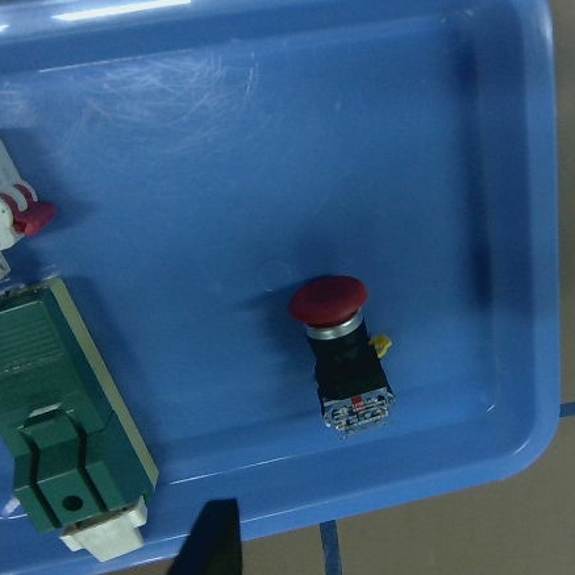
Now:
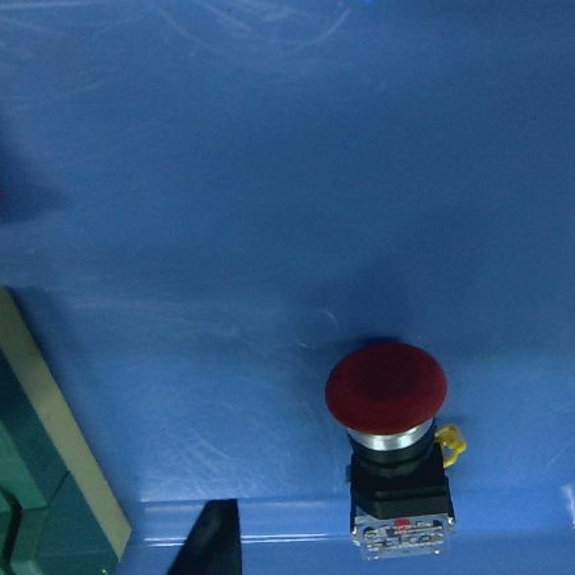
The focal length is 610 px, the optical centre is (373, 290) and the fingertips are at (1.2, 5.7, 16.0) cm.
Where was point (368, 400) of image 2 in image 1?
[316, 303]
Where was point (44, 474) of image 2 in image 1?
[100, 405]
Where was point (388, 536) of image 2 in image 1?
[349, 414]
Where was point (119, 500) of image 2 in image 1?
[147, 445]
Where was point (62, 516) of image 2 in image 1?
[114, 439]
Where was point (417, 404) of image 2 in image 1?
[349, 301]
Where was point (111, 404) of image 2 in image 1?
[136, 360]
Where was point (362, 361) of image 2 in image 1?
[309, 288]
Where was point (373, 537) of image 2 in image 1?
[339, 418]
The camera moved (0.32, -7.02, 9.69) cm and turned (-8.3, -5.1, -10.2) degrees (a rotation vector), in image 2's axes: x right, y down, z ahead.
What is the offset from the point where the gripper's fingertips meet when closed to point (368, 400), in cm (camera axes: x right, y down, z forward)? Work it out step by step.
In image 1: (316, 303)
Lens distortion: small
With the camera's turn undone = (316, 303) rotated by (8.3, 5.1, 10.2) degrees = (377, 209)
Disparity in y = 209 - 400 = -191 px
Pixels from centre = 209 - 290 = -81 px
Depth = (focal length × move down - pixels from centre × move ahead) / disparity = (610 × (-7.02) - (-81) × 9.69) / (-191) = (-4282.2 - (-784.89)) / (-191) = -3497.31 / (-191) = 18.3 cm
Right of the camera = (x - centre x) × depth / focal length = (368 - 373) × 18.3 / 610 = -0.1 cm
Down from the camera = (y - centre y) × depth / focal length = (400 - 290) × 18.3 / 610 = 3.3 cm
From the fingertips = (right, down, depth) - fingertips = (-0.1, 3.3, 18.3) - (1.2, 5.7, 16.0) = (-1.3, -2.4, 2.3) cm
Is that point where the fingertips would close? no
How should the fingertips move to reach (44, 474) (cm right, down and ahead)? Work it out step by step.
In image 1: (100, 405)
Lens distortion: small
With the camera's turn undone = (100, 405) rotated by (8.3, 5.1, 10.2) degrees = (158, 270)
Disparity in y = 270 - 474 = -204 px
Pixels from centre = 270 - 290 = -20 px
Depth = (focal length × move down - pixels from centre × move ahead) / disparity = (610 × (-7.02) - (-20) × 9.69) / (-204) = (-4282.2 - (-193.8)) / (-204) = -4088.4 / (-204) = 20.0 cm
Right of the camera = (x - centre x) × depth / focal length = (44 - 373) × 20.0 / 610 = -10.8 cm
Down from the camera = (y - centre y) × depth / focal length = (474 - 290) × 20.0 / 610 = 6.0 cm
From the fingertips = (right, down, depth) - fingertips = (-10.8, 6.0, 20.0) - (1.2, 5.7, 16.0) = (-12.0, 0.3, 4.0) cm
Is that point where the fingertips would close? no
